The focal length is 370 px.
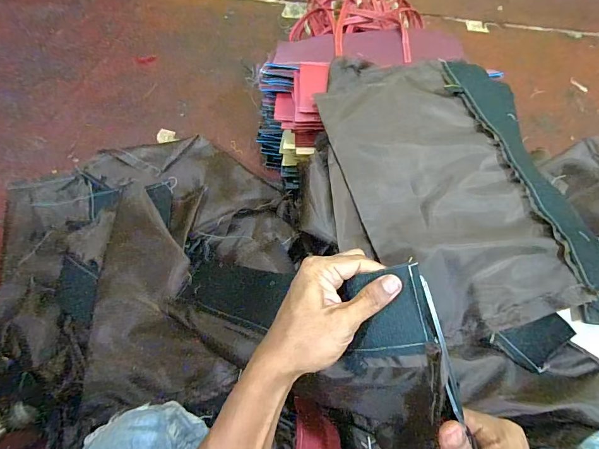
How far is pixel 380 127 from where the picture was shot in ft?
1.962

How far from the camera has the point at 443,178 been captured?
21.53 inches

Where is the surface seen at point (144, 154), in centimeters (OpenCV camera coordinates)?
(-34.5, -15.6, 83.8)

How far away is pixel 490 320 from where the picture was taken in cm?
47.3

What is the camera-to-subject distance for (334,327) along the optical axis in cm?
27.1

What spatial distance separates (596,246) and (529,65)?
0.963 m

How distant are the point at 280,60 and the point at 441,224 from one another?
0.523 metres

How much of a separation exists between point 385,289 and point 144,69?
1.081 meters

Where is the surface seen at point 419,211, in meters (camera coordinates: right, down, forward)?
(0.177, -0.019, 0.538)

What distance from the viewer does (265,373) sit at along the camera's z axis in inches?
10.83

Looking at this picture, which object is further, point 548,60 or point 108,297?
point 548,60

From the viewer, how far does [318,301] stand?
0.281 m

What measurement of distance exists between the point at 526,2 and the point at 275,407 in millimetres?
1832

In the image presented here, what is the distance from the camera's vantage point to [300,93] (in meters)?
0.642

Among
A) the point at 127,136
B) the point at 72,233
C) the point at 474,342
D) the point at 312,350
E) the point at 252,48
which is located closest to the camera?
the point at 312,350

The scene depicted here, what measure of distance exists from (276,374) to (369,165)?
0.376 metres

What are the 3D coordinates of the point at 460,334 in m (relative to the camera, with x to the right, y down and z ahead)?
(0.215, 0.147, 0.484)

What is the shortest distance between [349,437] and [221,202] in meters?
0.443

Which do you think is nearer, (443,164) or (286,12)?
(443,164)

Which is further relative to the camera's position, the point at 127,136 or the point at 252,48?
the point at 252,48

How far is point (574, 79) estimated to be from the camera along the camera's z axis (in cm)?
114.3

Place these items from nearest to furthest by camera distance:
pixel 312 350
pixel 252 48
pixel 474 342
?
1. pixel 312 350
2. pixel 474 342
3. pixel 252 48

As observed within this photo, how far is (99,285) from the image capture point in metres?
0.579
